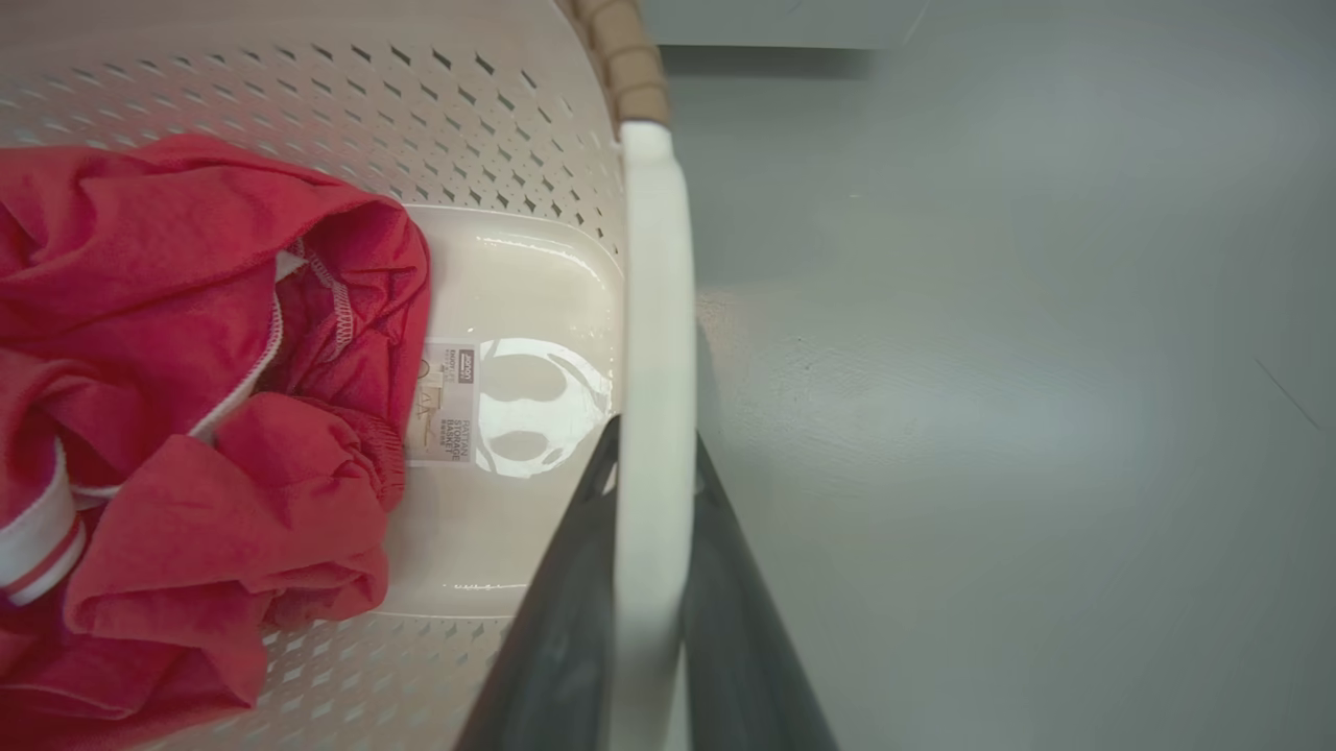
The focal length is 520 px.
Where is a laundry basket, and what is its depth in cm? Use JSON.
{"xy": [564, 248], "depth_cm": 20.6}
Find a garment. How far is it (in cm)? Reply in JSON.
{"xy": [215, 277], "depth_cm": 15.6}
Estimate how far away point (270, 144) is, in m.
0.176
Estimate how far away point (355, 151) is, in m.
0.178
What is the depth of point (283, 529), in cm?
14.2
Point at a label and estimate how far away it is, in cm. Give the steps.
Location: (438, 441)
Endpoints: (437, 463), (450, 340)
Size in pixels = sqrt((450 - 437)^2 + (463 - 340)^2) = 124 px
Physical size: about 4.9 cm
Depth = focal length * physical size / size in pixels = 520 * 4.9 / 124 = 20.5 cm
